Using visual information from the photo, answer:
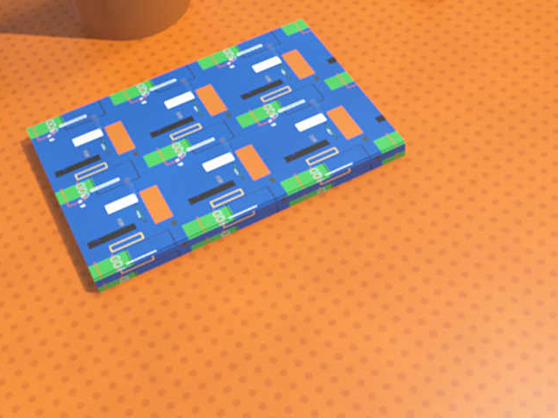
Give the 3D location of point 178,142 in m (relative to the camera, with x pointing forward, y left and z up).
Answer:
(0.500, 0.055, 0.037)

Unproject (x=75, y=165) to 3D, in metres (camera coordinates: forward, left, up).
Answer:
(0.496, 0.111, 0.023)

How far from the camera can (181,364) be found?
0.423 meters

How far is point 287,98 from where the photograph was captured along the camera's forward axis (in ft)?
1.682

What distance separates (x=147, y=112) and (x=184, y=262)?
4.04 inches

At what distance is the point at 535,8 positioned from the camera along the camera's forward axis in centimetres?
55.6

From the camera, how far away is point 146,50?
1.865 feet

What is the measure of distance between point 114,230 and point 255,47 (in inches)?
5.90

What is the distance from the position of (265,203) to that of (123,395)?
0.394 feet

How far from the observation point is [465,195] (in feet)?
1.540

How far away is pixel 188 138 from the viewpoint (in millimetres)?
501

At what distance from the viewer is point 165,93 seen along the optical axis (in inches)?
20.69

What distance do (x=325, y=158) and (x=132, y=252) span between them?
0.369ft

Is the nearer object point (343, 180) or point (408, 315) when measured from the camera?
point (408, 315)

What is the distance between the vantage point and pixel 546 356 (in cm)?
40.7

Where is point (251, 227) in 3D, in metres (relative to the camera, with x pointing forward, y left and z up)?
(0.471, 0.014, -0.010)

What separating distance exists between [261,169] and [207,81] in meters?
0.078

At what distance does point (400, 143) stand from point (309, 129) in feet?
0.166

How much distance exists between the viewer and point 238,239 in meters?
0.466
